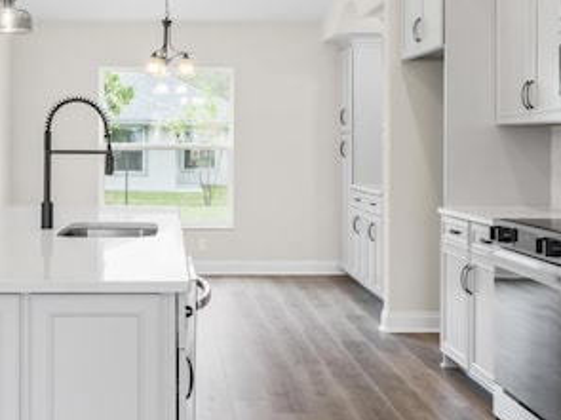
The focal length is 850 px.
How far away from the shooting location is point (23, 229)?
10.7ft

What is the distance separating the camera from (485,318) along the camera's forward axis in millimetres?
4161

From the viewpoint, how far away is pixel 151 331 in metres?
2.18

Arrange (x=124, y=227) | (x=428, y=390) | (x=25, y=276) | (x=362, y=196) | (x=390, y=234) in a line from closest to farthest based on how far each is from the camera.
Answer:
(x=25, y=276) → (x=124, y=227) → (x=428, y=390) → (x=390, y=234) → (x=362, y=196)

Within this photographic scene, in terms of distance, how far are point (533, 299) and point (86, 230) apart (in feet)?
5.89

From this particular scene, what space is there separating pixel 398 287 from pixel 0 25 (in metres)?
3.01

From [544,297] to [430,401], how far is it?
37.1 inches

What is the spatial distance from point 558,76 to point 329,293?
3293 millimetres

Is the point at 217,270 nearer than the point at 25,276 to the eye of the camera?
No

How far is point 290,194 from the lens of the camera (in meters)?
7.84

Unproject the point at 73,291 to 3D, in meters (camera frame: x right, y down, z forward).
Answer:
(-0.52, 0.21, 2.12)

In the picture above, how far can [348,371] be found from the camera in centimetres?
457

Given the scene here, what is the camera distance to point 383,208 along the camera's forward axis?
6.13 metres

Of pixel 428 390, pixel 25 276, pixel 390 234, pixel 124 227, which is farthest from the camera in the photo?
pixel 390 234

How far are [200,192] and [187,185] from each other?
144mm

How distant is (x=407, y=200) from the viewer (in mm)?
5392

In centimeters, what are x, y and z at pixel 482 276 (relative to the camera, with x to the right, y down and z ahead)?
(93, 31, 418)

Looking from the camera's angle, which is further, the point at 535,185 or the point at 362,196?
the point at 362,196

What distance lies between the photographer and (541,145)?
15.8 ft

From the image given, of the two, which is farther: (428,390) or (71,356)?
(428,390)

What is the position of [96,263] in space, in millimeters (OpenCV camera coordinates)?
(-524, 152, 2397)

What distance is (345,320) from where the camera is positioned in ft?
19.3

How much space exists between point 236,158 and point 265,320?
231cm
